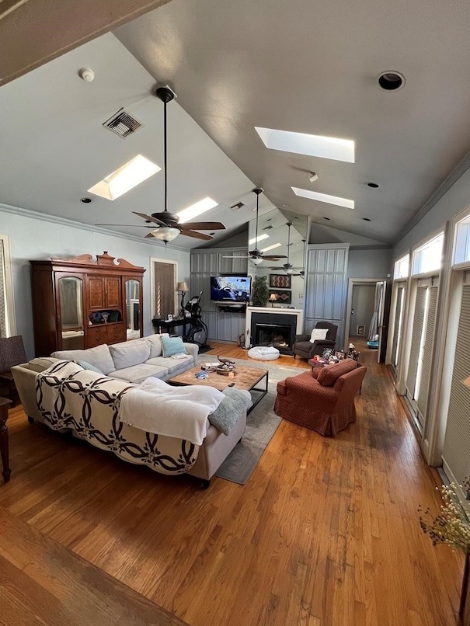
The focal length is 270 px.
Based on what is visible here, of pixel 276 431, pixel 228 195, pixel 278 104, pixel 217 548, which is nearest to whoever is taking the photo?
pixel 217 548

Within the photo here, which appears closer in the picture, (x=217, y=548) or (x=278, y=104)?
(x=217, y=548)

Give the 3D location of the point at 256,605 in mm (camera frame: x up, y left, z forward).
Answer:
(-1625, -121, 1461)

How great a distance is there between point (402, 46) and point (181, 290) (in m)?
6.91

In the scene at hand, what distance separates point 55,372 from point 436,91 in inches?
147

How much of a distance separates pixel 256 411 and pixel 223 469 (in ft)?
4.26

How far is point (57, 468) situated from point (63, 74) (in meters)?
3.48

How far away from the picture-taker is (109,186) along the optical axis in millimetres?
4414

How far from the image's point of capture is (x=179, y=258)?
7877 mm

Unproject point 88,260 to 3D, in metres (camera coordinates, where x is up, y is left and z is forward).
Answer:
(0.89, 2.51, 4.59)

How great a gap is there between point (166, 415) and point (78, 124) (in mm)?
3079

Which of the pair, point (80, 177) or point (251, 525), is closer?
point (251, 525)

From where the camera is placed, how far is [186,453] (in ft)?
6.95

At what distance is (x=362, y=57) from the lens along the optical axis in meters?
1.48

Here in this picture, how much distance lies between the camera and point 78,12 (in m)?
0.66

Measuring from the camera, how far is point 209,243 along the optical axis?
8183 mm

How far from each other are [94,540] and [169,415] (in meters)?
0.93

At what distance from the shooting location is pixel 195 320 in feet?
25.4

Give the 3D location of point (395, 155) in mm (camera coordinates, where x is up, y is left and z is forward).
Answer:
(1368, -1402, 2368)

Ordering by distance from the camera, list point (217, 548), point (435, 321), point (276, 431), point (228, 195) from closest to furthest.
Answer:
point (217, 548)
point (435, 321)
point (276, 431)
point (228, 195)

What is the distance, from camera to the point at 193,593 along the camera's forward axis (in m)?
1.51

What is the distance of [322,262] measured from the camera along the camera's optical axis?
705cm

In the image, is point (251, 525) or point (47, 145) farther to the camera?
point (47, 145)
